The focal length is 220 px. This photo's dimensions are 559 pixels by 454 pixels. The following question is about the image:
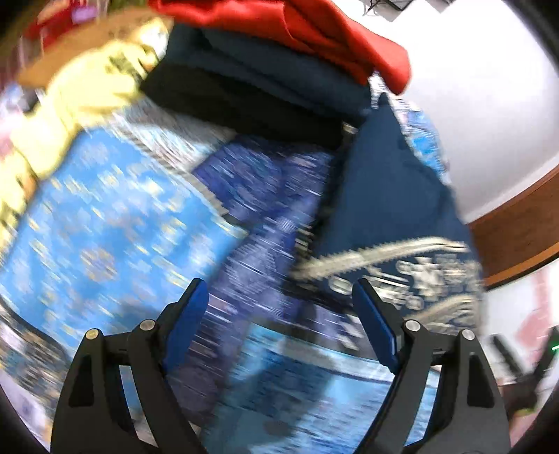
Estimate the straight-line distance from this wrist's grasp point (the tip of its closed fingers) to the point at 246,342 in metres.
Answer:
0.05

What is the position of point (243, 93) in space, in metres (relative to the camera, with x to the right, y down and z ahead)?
(-0.040, -0.143, 0.199)

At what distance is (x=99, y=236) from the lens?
122 millimetres

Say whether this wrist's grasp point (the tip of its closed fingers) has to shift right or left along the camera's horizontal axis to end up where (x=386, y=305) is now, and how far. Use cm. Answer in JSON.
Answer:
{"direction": "right", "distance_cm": 4.7}

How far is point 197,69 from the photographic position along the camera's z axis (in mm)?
168

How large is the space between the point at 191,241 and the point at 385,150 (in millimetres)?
194

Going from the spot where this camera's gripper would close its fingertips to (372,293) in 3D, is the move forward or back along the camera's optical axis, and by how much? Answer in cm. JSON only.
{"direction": "back", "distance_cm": 3.9}

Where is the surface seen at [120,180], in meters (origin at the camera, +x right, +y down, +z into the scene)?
(-0.127, -0.036, 0.133)

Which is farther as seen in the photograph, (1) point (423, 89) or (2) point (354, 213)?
(1) point (423, 89)

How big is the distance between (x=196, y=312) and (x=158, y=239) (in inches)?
3.33

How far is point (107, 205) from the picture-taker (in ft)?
0.41

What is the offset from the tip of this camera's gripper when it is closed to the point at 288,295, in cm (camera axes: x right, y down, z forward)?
(0.6, 1.8, 2.4)

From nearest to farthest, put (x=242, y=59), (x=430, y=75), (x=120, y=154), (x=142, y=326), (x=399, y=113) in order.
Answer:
(x=142, y=326), (x=120, y=154), (x=242, y=59), (x=399, y=113), (x=430, y=75)

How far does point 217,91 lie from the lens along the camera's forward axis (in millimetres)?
196

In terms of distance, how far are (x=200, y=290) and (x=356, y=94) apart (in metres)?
0.23

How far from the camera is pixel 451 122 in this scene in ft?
3.41

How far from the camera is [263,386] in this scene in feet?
0.37

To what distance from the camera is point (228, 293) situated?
15.1cm

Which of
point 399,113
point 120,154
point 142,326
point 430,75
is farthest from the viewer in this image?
point 430,75

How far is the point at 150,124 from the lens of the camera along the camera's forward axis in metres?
0.17

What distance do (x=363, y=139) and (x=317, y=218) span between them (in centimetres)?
9.0

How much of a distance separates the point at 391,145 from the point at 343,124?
73 millimetres

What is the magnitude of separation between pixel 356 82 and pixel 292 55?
0.08 meters

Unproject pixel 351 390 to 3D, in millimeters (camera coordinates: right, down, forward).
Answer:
(49, 115, 110)

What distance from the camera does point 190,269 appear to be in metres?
0.15

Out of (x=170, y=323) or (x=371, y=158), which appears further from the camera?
(x=371, y=158)

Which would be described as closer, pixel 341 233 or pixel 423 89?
pixel 341 233
